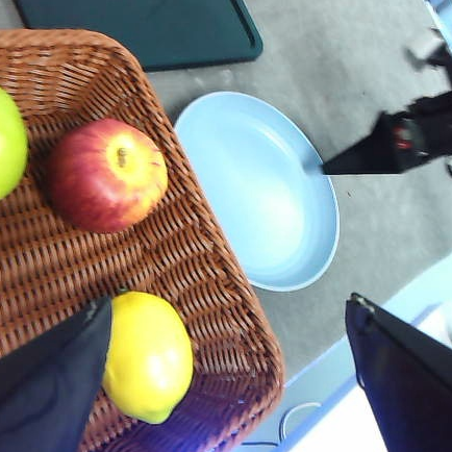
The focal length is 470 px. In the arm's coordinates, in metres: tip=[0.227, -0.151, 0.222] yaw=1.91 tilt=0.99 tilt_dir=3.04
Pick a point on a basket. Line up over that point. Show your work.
Basket: pixel (10, 271)
Where the gripper would land: (41, 401)
Offset right in the picture ~ -0.035 m
Offset up in the picture ~ 0.073 m
Picture right, in the arm's axes = (cos(yaw), sin(yaw)) = (cos(1.91), sin(1.91)) = (-0.333, 0.943)
Picture up, in the arm's axes = (-sin(yaw), cos(yaw)) = (-0.943, -0.333)
Move = offset right * picture right + offset up * picture up = -0.035 * (-0.333, 0.943) + 0.073 * (-0.943, -0.333) = (-0.057, -0.057) m
Goal = tip + move = (0.227, -0.151) + (-0.057, -0.057) = (0.170, -0.208) m
Distance to move = sqrt((-0.057)**2 + (-0.057)**2) = 0.081 m
Lined up before the move (within 0.02 m)? 0.081 >= 0.02, so no
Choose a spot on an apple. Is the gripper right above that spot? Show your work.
Apple: pixel (105, 168)
Where the gripper would land: (41, 401)
Offset right in the picture ~ -0.005 m (as if seen from straight overhead; perspective puts the point's pixel right of the landing spot)
Offset up in the picture ~ 0.122 m
Picture right, in the arm's axes = (cos(yaw), sin(yaw)) = (cos(1.91), sin(1.91)) = (-0.333, 0.943)
Picture up, in the arm's axes = (-sin(yaw), cos(yaw)) = (-0.943, -0.333)
Move = offset right * picture right + offset up * picture up = -0.005 * (-0.333, 0.943) + 0.122 * (-0.943, -0.333) = (-0.113, -0.045) m
Goal = tip + move = (0.227, -0.151) + (-0.113, -0.045) = (0.114, -0.196) m
Distance to move = sqrt((-0.113)**2 + (-0.045)**2) = 0.122 m
Lined up (within 0.02 m)? 0.122 >= 0.02, so no
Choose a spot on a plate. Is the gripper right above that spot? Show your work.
Plate: pixel (256, 165)
Where the gripper would land: (41, 401)
Offset right in the picture ~ 0.170 m
Offset up in the picture ~ 0.237 m
Picture right, in the arm's axes = (cos(yaw), sin(yaw)) = (cos(1.91), sin(1.91)) = (-0.333, 0.943)
Picture up, in the arm's axes = (-sin(yaw), cos(yaw)) = (-0.943, -0.333)
Move = offset right * picture right + offset up * picture up = 0.170 * (-0.333, 0.943) + 0.237 * (-0.943, -0.333) = (-0.280, 0.081) m
Goal = tip + move = (0.227, -0.151) + (-0.280, 0.081) = (-0.053, -0.070) m
Distance to move = sqrt((-0.280)**2 + 0.081**2) = 0.291 m
Lined up (within 0.02 m)? 0.291 >= 0.02, so no
